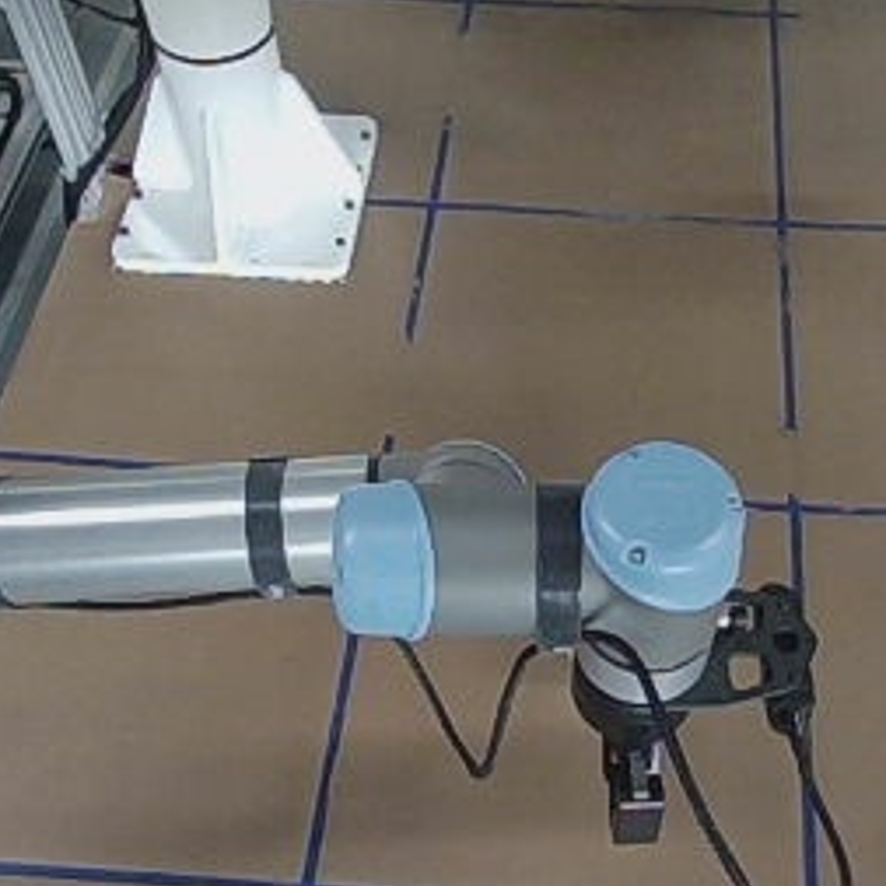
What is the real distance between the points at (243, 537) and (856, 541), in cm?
67.6
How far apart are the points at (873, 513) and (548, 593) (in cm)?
69.8
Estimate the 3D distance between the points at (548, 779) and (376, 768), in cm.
14.4
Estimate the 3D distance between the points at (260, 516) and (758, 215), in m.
0.92
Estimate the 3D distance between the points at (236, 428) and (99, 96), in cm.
42.1
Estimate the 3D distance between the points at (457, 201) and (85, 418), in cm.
48.4
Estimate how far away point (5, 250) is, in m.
2.58
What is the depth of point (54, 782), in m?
1.07
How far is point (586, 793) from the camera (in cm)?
106.7
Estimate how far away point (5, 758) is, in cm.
108.8
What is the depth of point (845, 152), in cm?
153.8
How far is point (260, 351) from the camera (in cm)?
135.0
